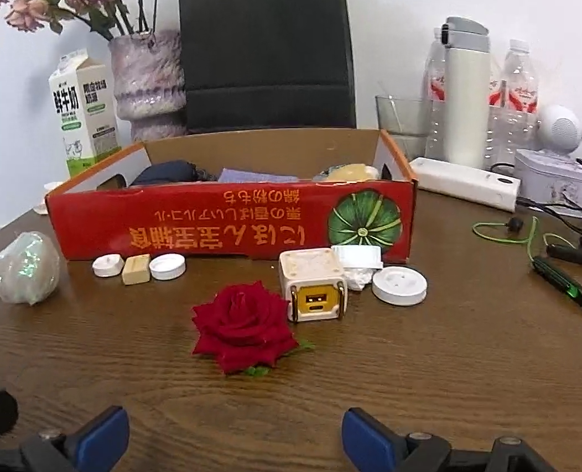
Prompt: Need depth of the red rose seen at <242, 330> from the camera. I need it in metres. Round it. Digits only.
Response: 0.21

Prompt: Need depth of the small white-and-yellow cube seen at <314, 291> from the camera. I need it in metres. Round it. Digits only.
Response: 0.25

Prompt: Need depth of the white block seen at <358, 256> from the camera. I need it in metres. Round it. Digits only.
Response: 0.29

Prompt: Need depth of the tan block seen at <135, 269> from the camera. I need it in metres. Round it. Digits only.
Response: 0.31

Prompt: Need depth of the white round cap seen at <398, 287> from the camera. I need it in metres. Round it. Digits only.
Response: 0.28

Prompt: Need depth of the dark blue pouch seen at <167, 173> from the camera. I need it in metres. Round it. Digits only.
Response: 0.47

